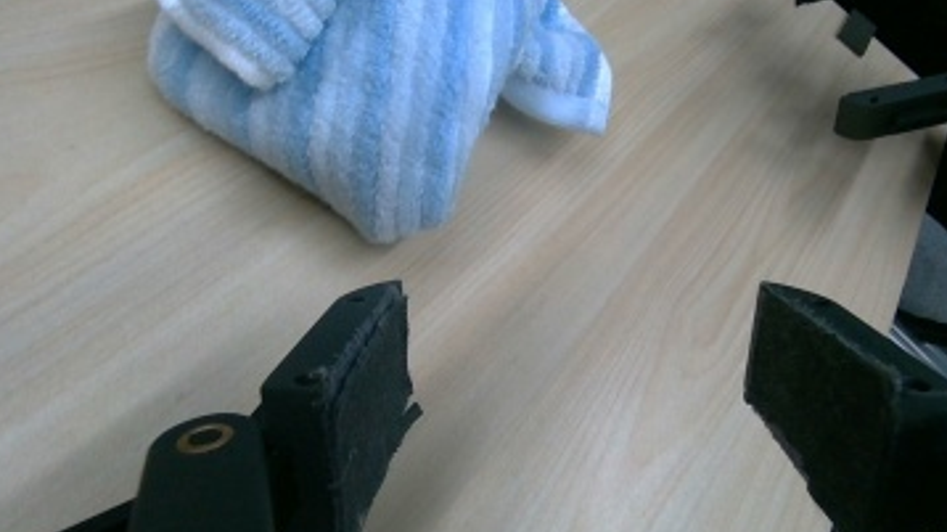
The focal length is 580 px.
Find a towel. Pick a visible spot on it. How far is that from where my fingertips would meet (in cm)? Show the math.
Where the fingertips would meet: at (578, 324), depth ≈ 11.4 cm
Towel: at (366, 88), depth ≈ 14.3 cm
Forward = object depth - fingertip depth = 14.3 - 11.4 = 2.9 cm
Right of the fingertips ≈ -5.0 cm
Down from the fingertips ≈ -5.7 cm
Total distance = √(forward² + right² + down²) = √(2.9² + (-5.0)² + (-5.7)²) = 8.1 cm
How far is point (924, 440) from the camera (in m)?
0.067
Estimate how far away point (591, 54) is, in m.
0.198
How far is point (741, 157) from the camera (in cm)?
26.5
